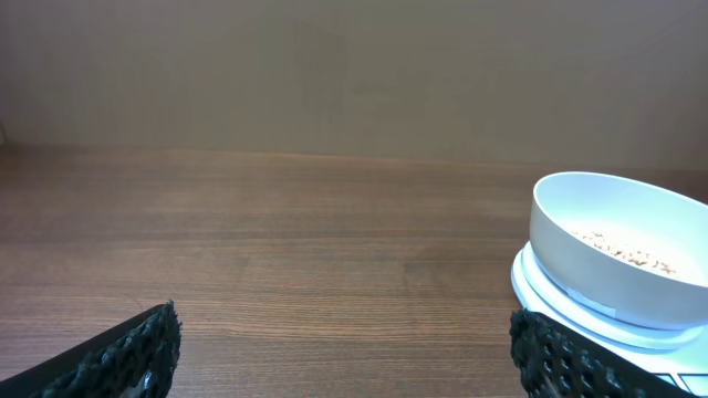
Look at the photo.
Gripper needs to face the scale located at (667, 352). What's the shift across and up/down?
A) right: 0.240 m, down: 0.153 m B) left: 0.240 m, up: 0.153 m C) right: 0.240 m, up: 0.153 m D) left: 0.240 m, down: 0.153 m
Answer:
A
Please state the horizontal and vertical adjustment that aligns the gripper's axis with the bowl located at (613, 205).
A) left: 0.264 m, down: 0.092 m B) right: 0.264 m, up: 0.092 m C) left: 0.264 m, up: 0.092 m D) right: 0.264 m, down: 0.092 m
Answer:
D
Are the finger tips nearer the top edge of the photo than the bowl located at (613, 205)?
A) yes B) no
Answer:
B
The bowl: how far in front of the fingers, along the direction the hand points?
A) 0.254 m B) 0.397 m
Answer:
A
